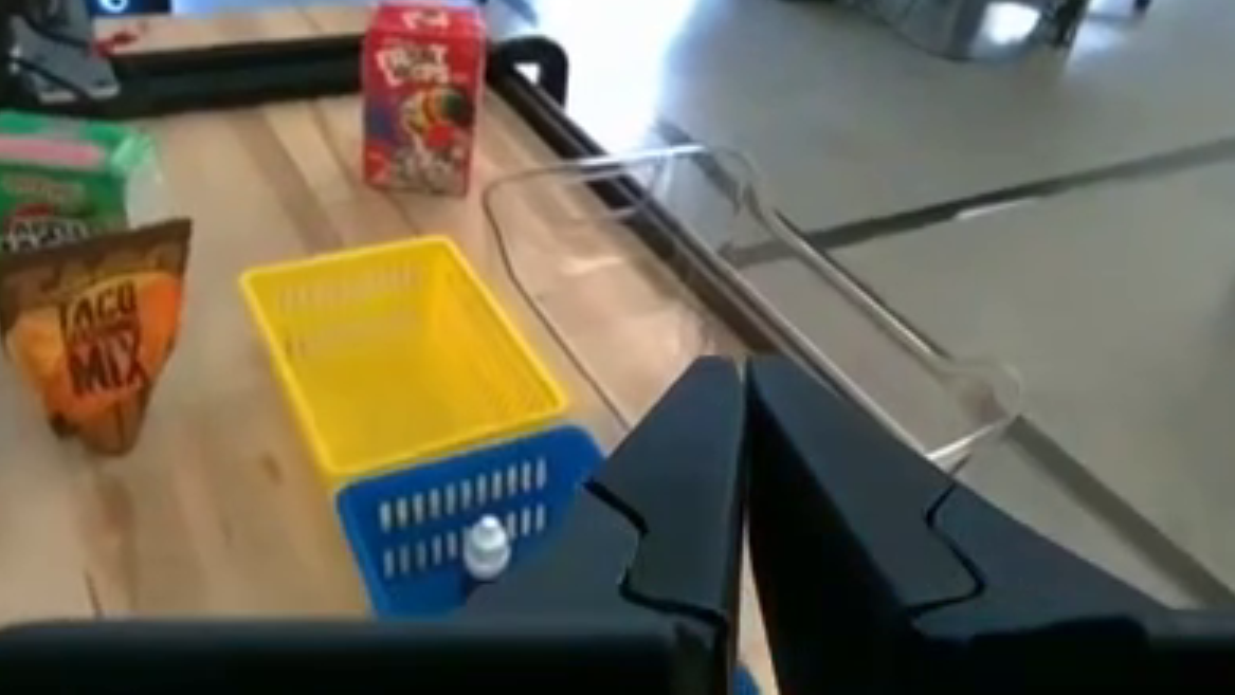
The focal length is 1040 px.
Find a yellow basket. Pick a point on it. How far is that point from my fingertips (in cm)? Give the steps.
Where the fingertips would meet: pixel (765, 413), depth ≈ 10.9 cm
Yellow basket: pixel (411, 372), depth ≈ 55.8 cm
Forward = object depth - fingertip depth = 55.8 - 10.9 = 44.9 cm
Right of the fingertips ≈ -14.7 cm
Down from the fingertips ≈ 5.5 cm
Straight-line distance = √(forward² + right² + down²) = √(44.9² + (-14.7)² + 5.5²) = 47.6 cm
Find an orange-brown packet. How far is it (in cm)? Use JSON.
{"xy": [87, 293], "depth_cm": 44.5}
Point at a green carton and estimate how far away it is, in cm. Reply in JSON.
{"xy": [58, 172], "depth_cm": 46.8}
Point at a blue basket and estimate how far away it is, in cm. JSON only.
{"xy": [411, 509], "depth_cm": 43.3}
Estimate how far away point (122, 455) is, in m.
0.480
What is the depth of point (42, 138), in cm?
47.4
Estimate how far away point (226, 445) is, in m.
0.497
